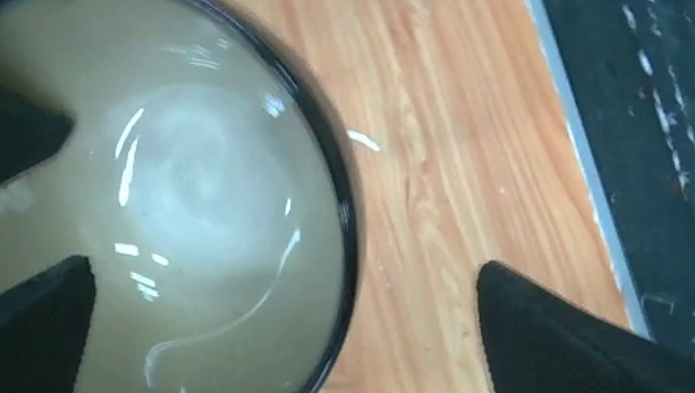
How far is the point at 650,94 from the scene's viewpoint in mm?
282

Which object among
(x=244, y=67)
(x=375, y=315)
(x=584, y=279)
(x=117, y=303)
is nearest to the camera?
(x=244, y=67)

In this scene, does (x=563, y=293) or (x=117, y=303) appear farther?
(x=563, y=293)

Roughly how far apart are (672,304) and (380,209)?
143 mm

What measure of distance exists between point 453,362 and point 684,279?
4.73 inches

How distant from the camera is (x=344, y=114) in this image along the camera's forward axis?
36.4 cm

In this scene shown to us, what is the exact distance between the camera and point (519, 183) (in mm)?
319

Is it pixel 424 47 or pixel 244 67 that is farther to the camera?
pixel 424 47

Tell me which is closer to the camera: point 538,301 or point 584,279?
point 538,301

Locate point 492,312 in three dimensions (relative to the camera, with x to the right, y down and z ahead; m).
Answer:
(0.030, 0.024, 0.146)

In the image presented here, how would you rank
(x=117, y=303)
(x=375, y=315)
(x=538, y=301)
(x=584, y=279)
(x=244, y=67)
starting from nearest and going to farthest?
(x=538, y=301)
(x=244, y=67)
(x=117, y=303)
(x=584, y=279)
(x=375, y=315)

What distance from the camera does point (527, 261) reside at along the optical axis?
0.325m

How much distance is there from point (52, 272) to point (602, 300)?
0.826ft

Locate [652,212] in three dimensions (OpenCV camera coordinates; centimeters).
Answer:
(12.6, 0.7, 29.3)

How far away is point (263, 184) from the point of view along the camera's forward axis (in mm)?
174

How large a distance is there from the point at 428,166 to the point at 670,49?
0.119m

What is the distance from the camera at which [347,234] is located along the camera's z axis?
145mm

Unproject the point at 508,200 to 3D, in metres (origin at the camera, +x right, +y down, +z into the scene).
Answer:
(0.074, 0.002, 0.324)

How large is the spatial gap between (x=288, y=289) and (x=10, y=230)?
84 millimetres

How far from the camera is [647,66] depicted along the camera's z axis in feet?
0.917

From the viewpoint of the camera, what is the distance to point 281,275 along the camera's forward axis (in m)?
0.174

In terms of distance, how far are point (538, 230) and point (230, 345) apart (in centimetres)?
18.3

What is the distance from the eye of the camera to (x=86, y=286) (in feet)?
0.476
